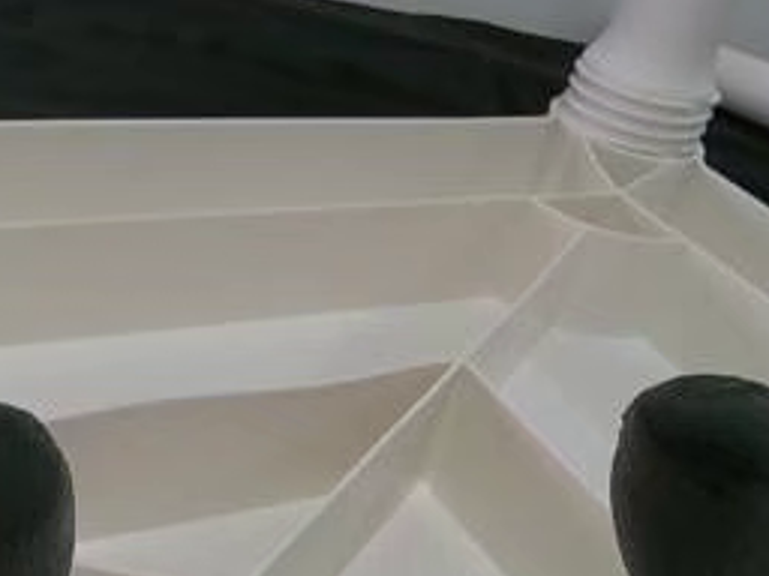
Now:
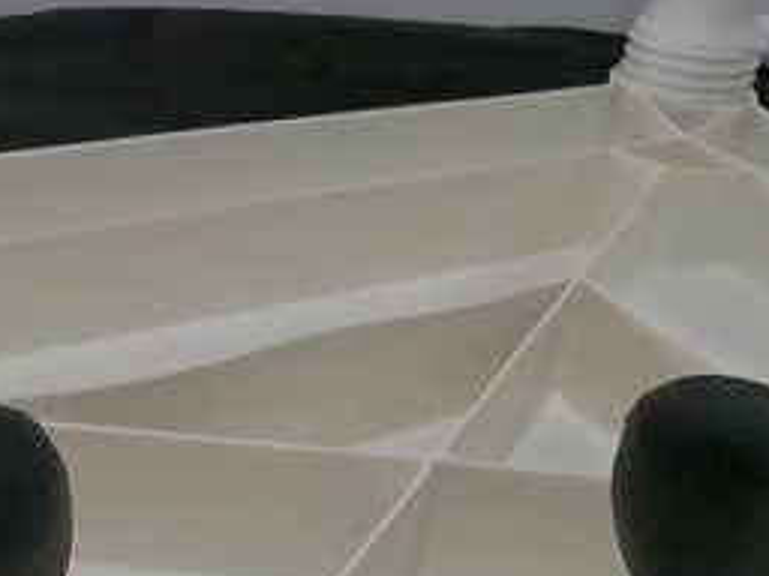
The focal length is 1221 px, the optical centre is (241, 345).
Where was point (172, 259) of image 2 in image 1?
[21, 278]
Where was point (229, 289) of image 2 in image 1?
[85, 319]
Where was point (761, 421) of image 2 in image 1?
on the gripper
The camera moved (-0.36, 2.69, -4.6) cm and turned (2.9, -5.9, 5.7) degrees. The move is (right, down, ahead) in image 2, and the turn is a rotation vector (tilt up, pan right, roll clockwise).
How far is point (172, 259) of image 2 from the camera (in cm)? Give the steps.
Match in image 1: (21, 278)
Lens distortion: small
Corrected for the turn = (21, 278) rotated by (-2.9, 5.9, -5.7) degrees = (146, 356)
Parallax in y = 356 - 259 = 97 px
Pixels from centre = 356 - 345 = 11 px
Depth = (focal length * move down - pixels from centre * move ahead) / parallax = (1221 * 2.69 - 11 * (-4.6)) / 97 = (3284.49 - (-50.6)) / 97 = 3335.09 / 97 = 34.4 cm
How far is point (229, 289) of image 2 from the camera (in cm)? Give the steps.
Match in image 1: (85, 319)
Lens distortion: small
Corrected for the turn = (85, 319) rotated by (-2.9, 5.9, -5.7) degrees = (213, 390)
Parallax in y = 390 - 289 = 101 px
Pixels from centre = 390 - 345 = 45 px
Depth = (focal length * move down - pixels from centre * move ahead) / parallax = (1221 * 2.69 - 45 * (-4.6)) / 101 = (3284.49 - (-207)) / 101 = 3491.49 / 101 = 34.6 cm
